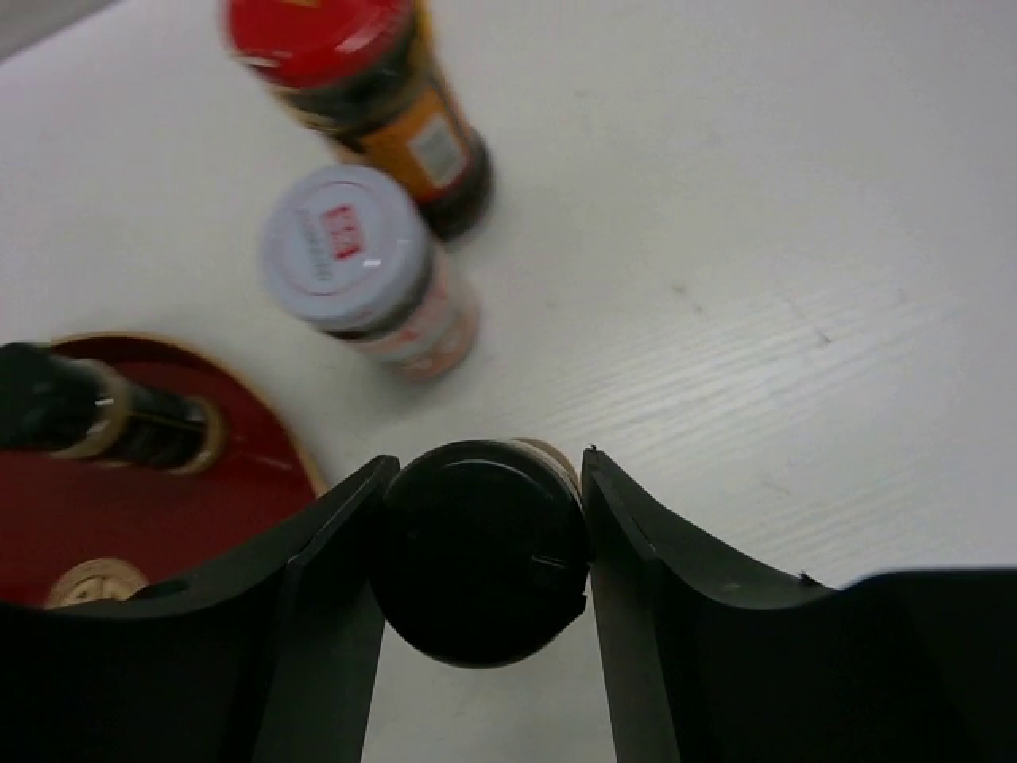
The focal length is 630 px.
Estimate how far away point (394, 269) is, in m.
0.22
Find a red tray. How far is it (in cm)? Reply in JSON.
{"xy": [89, 531], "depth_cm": 32.6}
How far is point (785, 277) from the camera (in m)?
0.28
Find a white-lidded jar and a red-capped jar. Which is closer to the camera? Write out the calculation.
White-lidded jar: at (355, 266), depth: about 22.1 cm
Red-capped jar: at (351, 64), depth: about 19.9 cm
Compare the depths: 19.9 < 22.1
Closer to the camera: red-capped jar
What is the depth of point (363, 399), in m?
0.31
